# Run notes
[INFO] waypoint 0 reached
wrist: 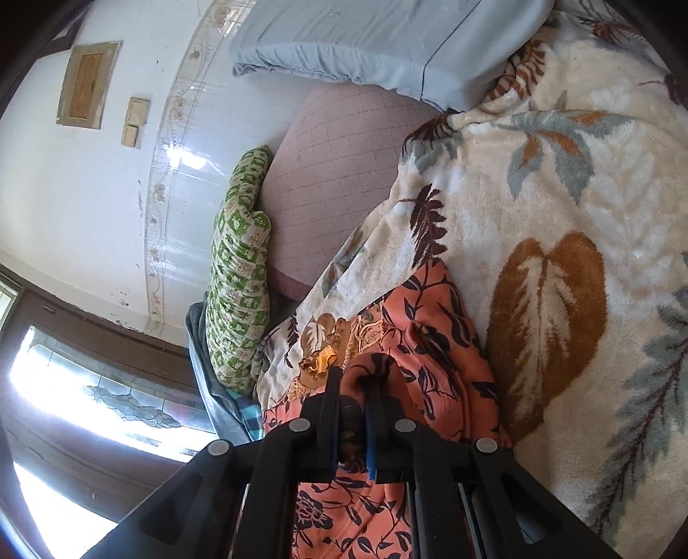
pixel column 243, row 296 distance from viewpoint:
53 centimetres
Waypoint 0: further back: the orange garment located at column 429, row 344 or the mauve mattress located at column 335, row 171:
The mauve mattress
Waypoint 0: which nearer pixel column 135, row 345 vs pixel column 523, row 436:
Pixel column 523, row 436
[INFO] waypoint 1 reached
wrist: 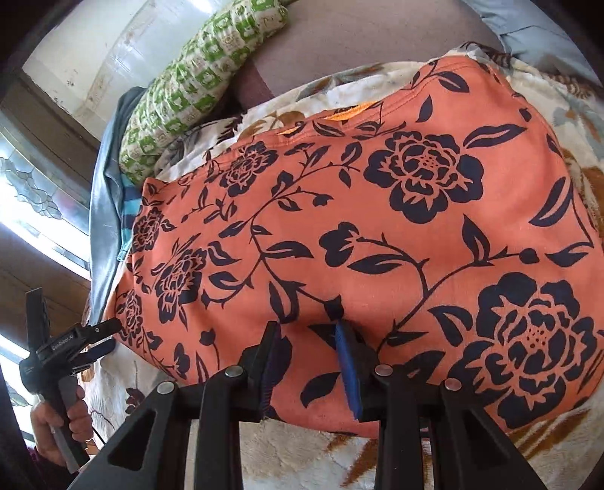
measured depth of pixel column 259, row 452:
11 centimetres
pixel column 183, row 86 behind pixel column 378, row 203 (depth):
15 centimetres
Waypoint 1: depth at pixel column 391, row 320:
10 centimetres
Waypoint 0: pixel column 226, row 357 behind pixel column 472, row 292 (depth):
41 centimetres
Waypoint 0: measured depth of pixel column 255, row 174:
53 centimetres
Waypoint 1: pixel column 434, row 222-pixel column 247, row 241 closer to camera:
Pixel column 434, row 222
